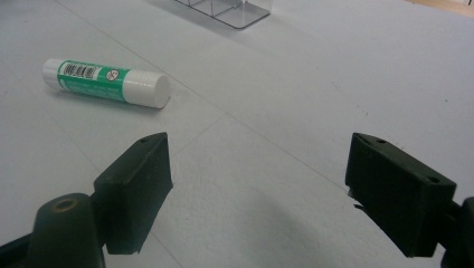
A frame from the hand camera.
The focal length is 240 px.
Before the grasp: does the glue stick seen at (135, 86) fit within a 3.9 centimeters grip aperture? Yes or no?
Yes

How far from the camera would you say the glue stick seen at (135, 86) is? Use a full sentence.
In camera coordinates, the glue stick seen at (135, 86) has a depth of 17.3 centimeters.

